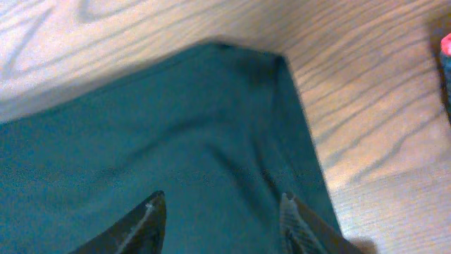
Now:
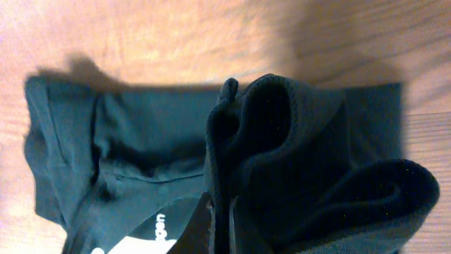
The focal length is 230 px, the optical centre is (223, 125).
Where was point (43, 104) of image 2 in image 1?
out of view
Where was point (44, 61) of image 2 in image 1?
out of view
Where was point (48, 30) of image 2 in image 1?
out of view
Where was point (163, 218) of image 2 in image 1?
out of view
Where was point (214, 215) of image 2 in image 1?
on the gripper
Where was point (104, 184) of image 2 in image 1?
out of view
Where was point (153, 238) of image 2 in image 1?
out of view
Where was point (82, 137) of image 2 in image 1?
out of view
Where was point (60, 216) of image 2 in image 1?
out of view
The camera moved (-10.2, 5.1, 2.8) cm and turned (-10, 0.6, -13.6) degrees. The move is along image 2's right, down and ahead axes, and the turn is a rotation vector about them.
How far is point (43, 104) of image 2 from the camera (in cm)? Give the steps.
In image 1: out of view, so can't triangulate
Depth by eye ≈ 26.9 cm
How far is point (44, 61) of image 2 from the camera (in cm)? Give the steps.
In image 1: out of view, so can't triangulate
Depth by eye ≈ 28.0 cm
